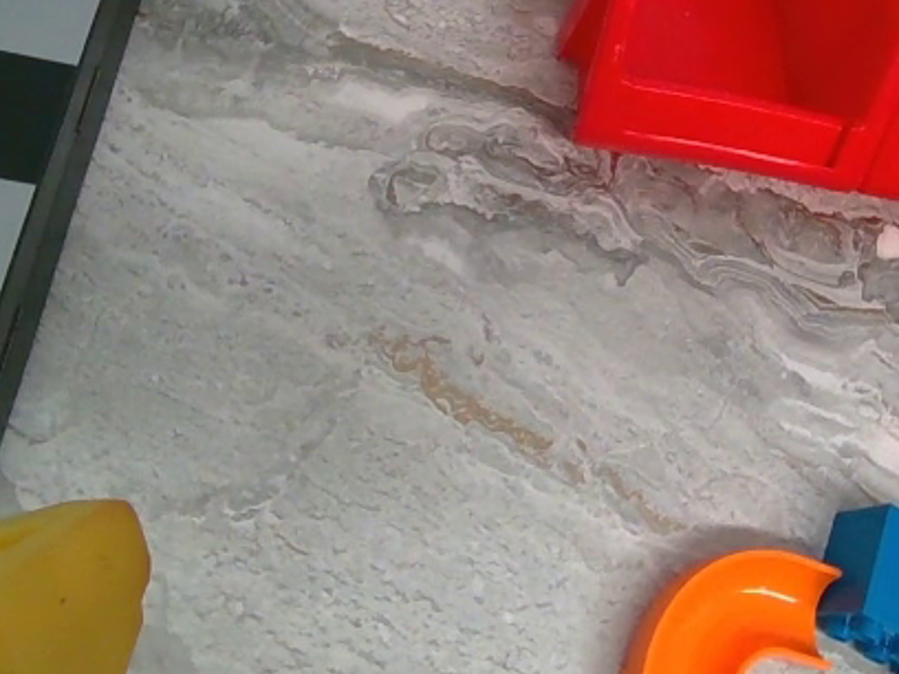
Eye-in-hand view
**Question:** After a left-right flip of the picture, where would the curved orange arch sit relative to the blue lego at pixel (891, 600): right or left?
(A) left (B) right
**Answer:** B

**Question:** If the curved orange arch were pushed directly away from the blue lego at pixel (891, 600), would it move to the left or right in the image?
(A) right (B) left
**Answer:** B

